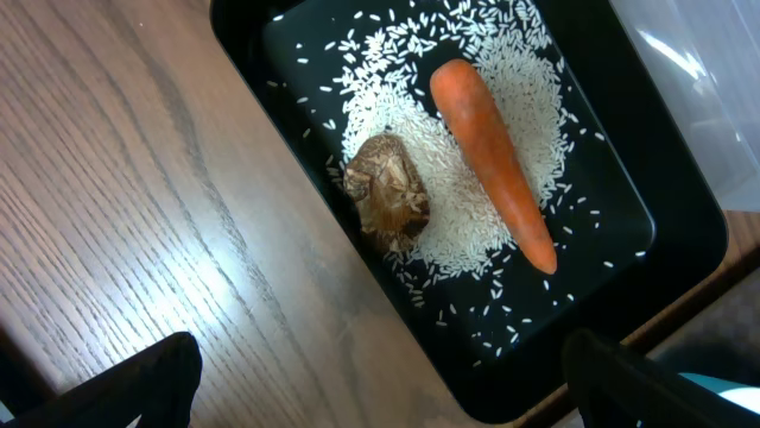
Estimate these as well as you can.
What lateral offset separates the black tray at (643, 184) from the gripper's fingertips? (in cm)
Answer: Maybe 17.0 centimetres right.
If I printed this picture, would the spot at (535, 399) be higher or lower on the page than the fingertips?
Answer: The spot at (535, 399) is lower in the picture.
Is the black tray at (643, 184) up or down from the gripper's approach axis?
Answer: Shift down.
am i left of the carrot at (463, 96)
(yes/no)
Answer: yes
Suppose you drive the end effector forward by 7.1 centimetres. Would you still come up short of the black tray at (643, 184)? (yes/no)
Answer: yes
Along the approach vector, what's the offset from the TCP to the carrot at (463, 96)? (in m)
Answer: Approximately 0.144 metres.
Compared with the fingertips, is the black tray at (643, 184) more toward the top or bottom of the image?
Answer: The black tray at (643, 184) is nearer the top of the image than the fingertips.
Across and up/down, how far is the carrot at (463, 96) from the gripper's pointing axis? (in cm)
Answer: Move the gripper 4.4 centimetres right and 3.8 centimetres up.
